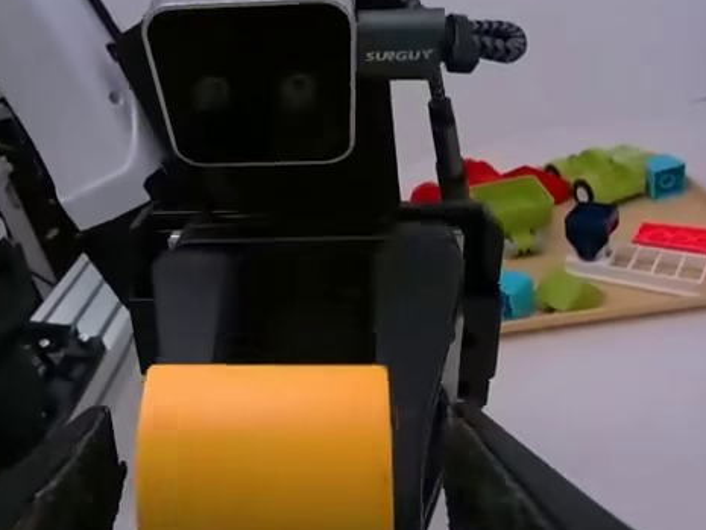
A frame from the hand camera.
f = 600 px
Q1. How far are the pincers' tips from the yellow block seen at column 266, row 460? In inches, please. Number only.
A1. 1.0

